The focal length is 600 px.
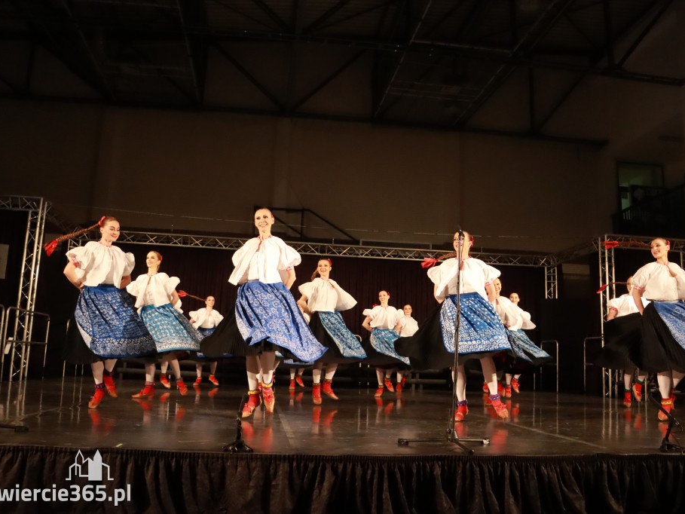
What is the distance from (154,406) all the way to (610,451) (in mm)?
3669

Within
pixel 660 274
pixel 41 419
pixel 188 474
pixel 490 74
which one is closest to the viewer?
pixel 188 474

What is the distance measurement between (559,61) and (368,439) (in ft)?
39.1

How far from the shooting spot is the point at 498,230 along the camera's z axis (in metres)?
12.8

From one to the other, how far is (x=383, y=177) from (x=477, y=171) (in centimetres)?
208

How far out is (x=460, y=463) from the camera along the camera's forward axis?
9.72 ft

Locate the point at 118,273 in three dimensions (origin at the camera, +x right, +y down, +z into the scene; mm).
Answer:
(-1841, 133, 4959)

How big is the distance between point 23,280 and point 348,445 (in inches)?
306

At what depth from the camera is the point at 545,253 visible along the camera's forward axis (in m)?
12.4

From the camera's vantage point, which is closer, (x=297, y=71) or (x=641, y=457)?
(x=641, y=457)

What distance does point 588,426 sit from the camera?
4584mm

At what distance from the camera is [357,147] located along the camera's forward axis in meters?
12.9

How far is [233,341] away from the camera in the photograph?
4267mm

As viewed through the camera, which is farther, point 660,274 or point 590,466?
point 660,274

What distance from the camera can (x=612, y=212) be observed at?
41.8ft

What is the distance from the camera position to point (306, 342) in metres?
4.47

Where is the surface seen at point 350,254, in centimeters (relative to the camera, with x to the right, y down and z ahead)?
(15, -5, 1217)

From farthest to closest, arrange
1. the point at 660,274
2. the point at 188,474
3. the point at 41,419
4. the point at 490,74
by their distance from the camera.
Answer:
the point at 490,74, the point at 660,274, the point at 41,419, the point at 188,474

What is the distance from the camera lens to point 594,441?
3704 millimetres

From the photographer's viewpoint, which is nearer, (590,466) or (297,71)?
(590,466)

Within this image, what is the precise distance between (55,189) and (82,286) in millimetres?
7992

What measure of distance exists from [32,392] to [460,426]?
178 inches

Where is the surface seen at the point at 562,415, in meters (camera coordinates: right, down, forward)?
(2.01, 1.45, 5.45)
